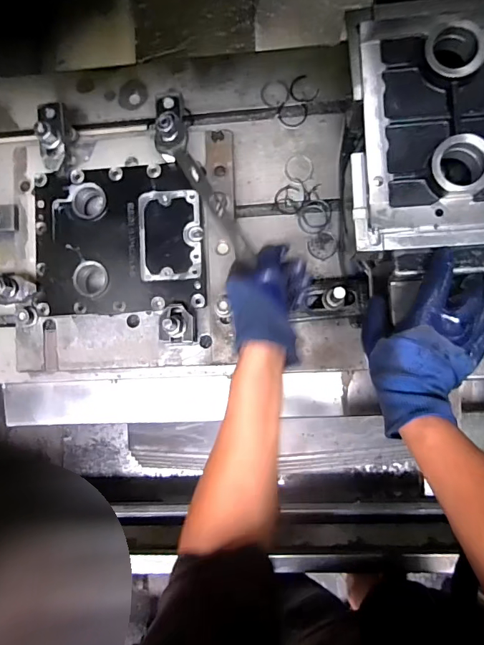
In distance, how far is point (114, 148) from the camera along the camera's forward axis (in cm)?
65.0

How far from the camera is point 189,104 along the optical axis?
67.2cm

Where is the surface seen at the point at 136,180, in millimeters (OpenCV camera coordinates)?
(-150, -200, 615)

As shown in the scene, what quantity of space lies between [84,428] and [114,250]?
2.017ft

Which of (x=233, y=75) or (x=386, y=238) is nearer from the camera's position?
(x=386, y=238)

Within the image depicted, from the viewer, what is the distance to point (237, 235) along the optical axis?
0.493 m

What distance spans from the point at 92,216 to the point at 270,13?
25.10 inches

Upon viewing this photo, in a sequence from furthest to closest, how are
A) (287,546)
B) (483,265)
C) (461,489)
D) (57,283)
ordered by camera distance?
(287,546)
(57,283)
(483,265)
(461,489)

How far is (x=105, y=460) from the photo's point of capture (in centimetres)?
103.4

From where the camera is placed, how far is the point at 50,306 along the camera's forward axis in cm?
61.5

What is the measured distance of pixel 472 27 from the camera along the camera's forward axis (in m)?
0.405

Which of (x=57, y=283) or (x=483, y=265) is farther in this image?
(x=57, y=283)

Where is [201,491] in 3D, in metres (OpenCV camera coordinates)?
(-0.037, 0.154, 0.372)

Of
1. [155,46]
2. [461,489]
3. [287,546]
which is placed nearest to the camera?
[461,489]

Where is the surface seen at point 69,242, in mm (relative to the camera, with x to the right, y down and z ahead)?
(-248, -114, 617)

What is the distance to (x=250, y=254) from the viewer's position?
0.484 m

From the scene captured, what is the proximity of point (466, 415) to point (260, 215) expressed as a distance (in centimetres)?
43.7

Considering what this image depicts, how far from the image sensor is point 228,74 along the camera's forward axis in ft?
2.158

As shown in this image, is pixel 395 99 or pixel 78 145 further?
pixel 78 145

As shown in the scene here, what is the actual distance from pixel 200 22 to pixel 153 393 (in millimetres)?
820

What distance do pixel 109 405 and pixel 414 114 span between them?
2.132 ft

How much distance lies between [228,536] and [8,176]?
61.4cm

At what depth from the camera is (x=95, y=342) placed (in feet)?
2.021
